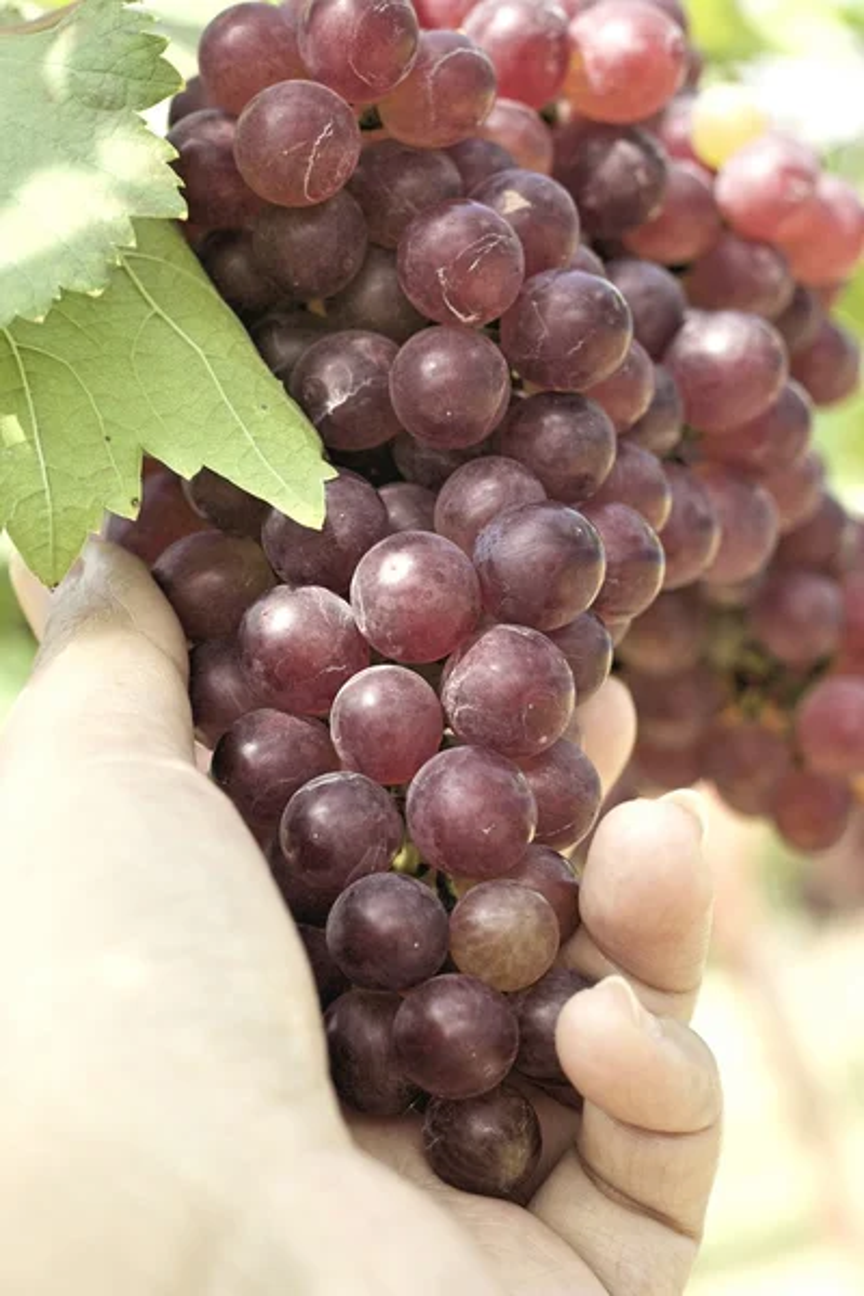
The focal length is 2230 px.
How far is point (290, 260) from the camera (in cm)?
35.9
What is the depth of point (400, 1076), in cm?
32.4
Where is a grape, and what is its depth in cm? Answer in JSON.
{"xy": [538, 564], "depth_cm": 33.4}
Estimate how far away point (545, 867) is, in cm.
33.7
